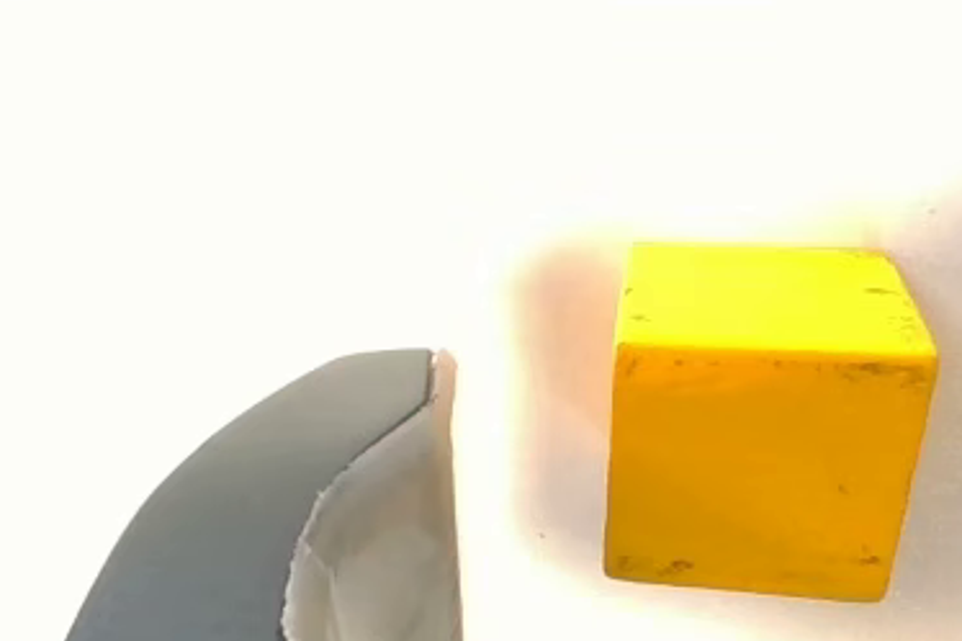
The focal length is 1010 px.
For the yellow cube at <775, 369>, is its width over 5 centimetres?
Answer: no
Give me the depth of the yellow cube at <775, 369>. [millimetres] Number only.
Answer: 120
